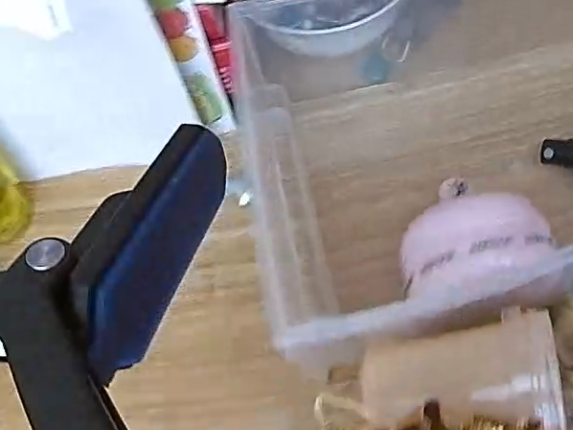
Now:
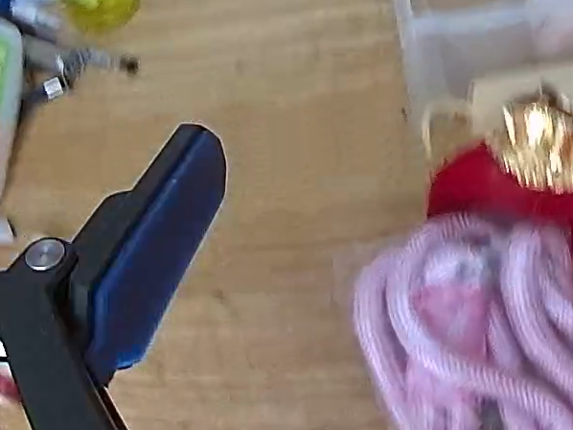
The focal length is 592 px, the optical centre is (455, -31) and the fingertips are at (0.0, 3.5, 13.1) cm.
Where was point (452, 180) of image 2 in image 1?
out of view
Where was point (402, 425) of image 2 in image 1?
out of view
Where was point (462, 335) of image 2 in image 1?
out of view
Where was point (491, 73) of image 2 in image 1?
[380, 347]
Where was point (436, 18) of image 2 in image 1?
[311, 326]
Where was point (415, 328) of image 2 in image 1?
out of view
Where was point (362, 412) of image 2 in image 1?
out of view
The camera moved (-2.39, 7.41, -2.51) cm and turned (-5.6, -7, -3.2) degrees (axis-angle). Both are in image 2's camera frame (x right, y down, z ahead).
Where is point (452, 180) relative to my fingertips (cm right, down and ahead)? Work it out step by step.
Same point in image 1: out of view, so can't triangulate
Depth by eye ~ 18.0 cm
Right of the camera ~ -0.1 cm
Down from the camera ~ 6.7 cm
From the fingertips = (right, down, depth) - fingertips = (-0.1, 6.7, 18.0) - (0.0, 3.5, 13.1) = (-0.1, 3.2, 4.9) cm
Is that point where the fingertips would close? no
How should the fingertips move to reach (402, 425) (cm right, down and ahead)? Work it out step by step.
Same point in image 1: out of view, so can't triangulate
Depth by eye ~ 14.4 cm
Right of the camera ~ -1.7 cm
Down from the camera ~ 14.3 cm
From the fingertips = (right, down, depth) - fingertips = (-1.7, 14.3, 14.4) - (0.0, 3.5, 13.1) = (-1.7, 10.8, 1.3) cm
Is that point where the fingertips would close? no
